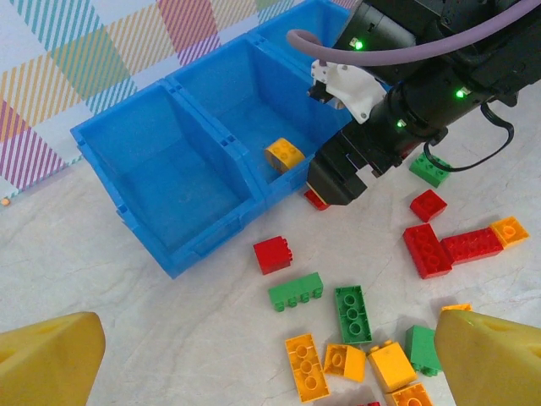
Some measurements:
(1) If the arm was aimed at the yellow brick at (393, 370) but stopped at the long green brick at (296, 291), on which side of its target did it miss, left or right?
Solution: left
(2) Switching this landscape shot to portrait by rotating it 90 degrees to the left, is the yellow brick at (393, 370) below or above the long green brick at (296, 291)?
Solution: above
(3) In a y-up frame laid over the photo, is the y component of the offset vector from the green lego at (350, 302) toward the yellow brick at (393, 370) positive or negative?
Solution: negative
